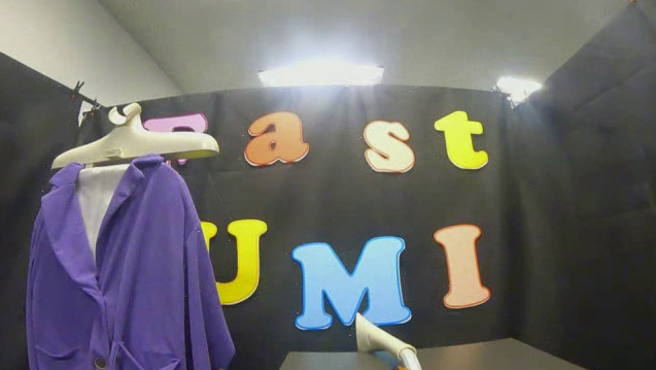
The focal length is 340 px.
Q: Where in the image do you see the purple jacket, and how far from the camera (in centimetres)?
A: <124, 300>, 39.8 centimetres
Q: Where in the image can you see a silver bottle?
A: I can't answer that: there isn't a silver bottle in the photo.
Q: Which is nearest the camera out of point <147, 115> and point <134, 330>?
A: Point <134, 330>
